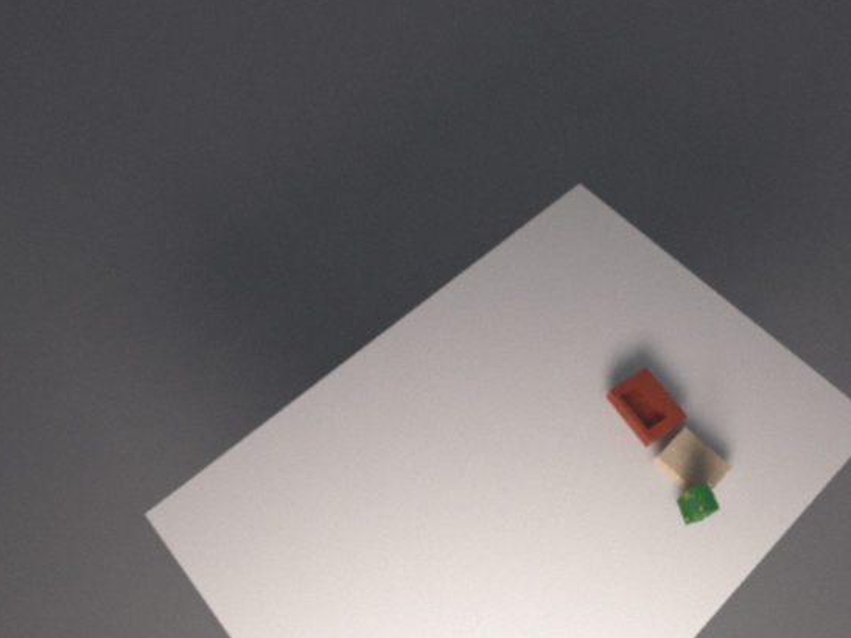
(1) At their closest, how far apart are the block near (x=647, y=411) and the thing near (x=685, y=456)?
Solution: 10 millimetres.
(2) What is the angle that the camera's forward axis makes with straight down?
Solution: 30 degrees.
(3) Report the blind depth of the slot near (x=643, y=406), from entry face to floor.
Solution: 14 millimetres.
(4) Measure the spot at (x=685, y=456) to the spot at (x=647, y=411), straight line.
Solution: 99 millimetres.
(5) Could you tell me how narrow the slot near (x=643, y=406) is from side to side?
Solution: 42 millimetres.
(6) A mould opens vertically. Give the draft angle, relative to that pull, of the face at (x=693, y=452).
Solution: 90 degrees.
